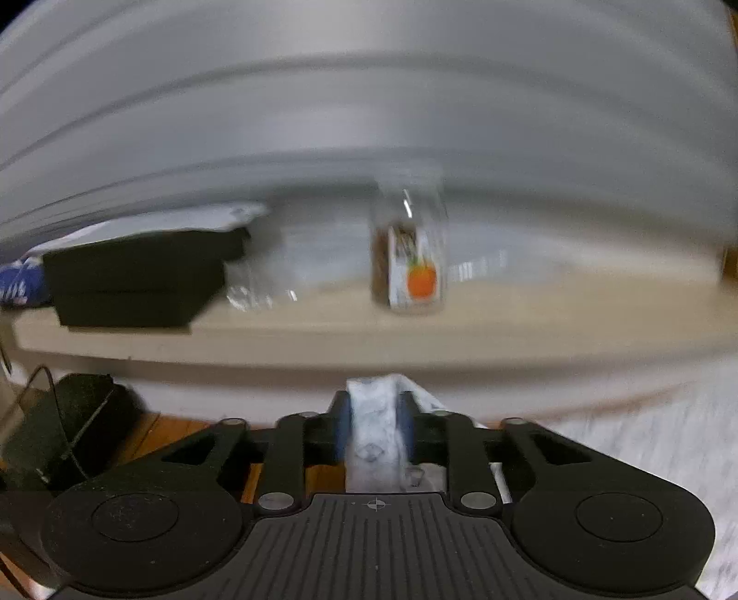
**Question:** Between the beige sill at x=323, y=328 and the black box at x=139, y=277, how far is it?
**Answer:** 12.3 centimetres

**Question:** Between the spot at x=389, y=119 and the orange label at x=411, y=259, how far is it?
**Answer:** 12.2 centimetres

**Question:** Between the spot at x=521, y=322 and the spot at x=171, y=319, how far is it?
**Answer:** 21.9 centimetres

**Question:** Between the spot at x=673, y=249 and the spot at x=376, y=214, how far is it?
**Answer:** 38.0 centimetres

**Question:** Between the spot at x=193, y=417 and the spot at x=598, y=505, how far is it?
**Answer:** 31.0 centimetres

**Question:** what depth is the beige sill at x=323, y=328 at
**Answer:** 20.0 centimetres

